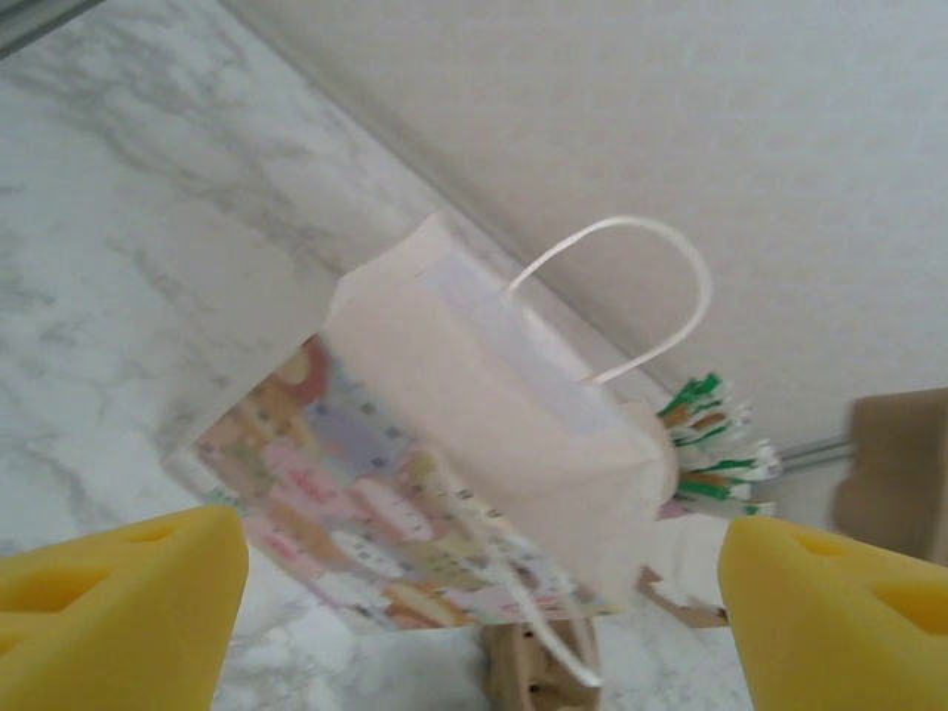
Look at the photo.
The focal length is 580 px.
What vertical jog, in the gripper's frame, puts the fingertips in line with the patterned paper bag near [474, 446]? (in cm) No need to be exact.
down: 20
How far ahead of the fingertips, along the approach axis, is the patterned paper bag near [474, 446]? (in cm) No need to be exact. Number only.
28
